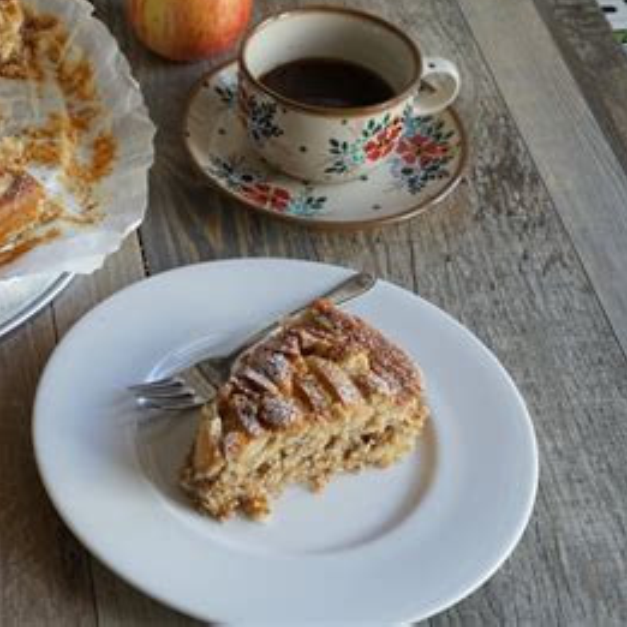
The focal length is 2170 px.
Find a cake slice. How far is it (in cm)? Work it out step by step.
Pixel: (303, 414)
Edges: (183, 486), (404, 354)
Size in the image = sqrt((404 - 183)**2 + (486 - 354)**2) = 257 px
Real size ~ 12.1 cm
Depth = focal length * real size / size in the image = 2170 * 12.1 / 257 = 102.2 cm
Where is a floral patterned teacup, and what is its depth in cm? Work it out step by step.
Pixel: (330, 126)
Edges: (239, 106), (457, 75)
Size in the image = sqrt((457 - 239)**2 + (106 - 75)**2) = 220 px
Real size ~ 12.0 cm
Depth = focal length * real size / size in the image = 2170 * 12.0 / 220 = 118.4 cm
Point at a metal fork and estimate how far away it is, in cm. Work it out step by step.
Pixel: (222, 366)
Edges: (145, 407), (371, 275)
Size in the image = sqrt((371 - 145)**2 + (407 - 275)**2) = 262 px
Real size ~ 12.7 cm
Depth = focal length * real size / size in the image = 2170 * 12.7 / 262 = 105.2 cm
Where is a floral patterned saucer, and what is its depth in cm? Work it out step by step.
Pixel: (318, 202)
Edges: (186, 142), (457, 183)
Size in the image = sqrt((457 - 186)**2 + (183 - 142)**2) = 274 px
Real size ~ 15.2 cm
Depth = focal length * real size / size in the image = 2170 * 15.2 / 274 = 120.4 cm
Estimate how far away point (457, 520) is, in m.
1.001
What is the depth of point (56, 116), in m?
1.204
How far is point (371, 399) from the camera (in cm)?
101.4
